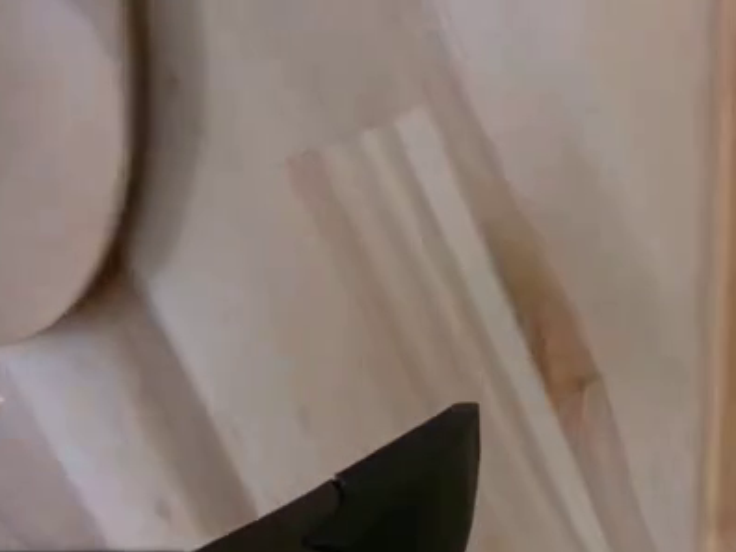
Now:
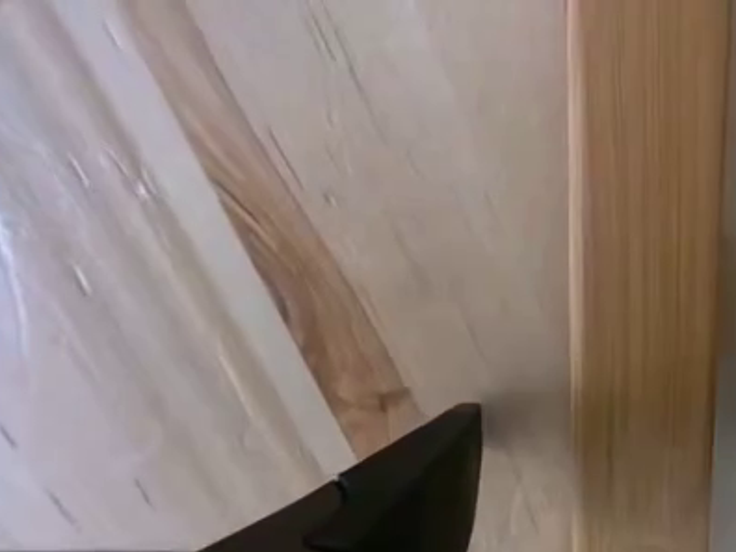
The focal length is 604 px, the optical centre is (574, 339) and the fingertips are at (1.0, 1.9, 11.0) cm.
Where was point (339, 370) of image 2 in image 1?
[553, 362]
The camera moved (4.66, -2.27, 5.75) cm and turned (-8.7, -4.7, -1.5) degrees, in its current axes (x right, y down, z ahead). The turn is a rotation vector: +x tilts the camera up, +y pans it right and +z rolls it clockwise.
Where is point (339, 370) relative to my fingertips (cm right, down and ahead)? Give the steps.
Match in image 1: (553, 362)
Lens distortion: small
Without the rotation = (553, 362) rotated by (8.7, 4.7, 1.5) degrees = (603, 270)
Parallax in x = 603 - 339 = 264 px
Pixels from centre = 603 - 574 = 29 px
Depth = (focal length * move right - pixels from centre * move ahead) / parallax = (604 * 4.66 - 29 * 5.75) / 264 = (2814.64 - 166.75) / 264 = 2647.89 / 264 = 10.0 cm
Right of the camera = (x - centre x) * depth / focal length = (339 - 574) * 10.0 / 604 = -3.9 cm
Down from the camera = (y - centre y) * depth / focal length = (370 - 339) * 10.0 / 604 = 0.5 cm
Offset = (right, down, depth) - fingertips = (-3.9, 0.5, 10.0) - (1.0, 1.9, 11.0) = (-4.9, -1.4, -1.0) cm
If I closed now, would that point be between the fingertips? maybe
